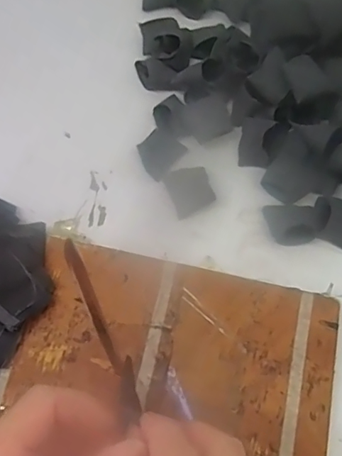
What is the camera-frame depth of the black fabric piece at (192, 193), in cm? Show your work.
Opposite edges: (173, 170), (192, 215)
True size across the line of sight: about 4.1 cm
Apparent size = sqrt((192 - 173)^2 + (215 - 170)^2) = 49 px
Focal length: about 490 px
Depth = focal length * true size / apparent size = 490 * 4.1 / 49 = 41.0 cm
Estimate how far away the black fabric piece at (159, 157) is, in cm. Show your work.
Opposite edges: (175, 138), (146, 171)
True size across the line of sight: about 3.9 cm
Apparent size = sqrt((175 - 146)^2 + (171 - 138)^2) = 44 px
Depth = focal length * true size / apparent size = 490 * 3.9 / 44 = 43.4 cm
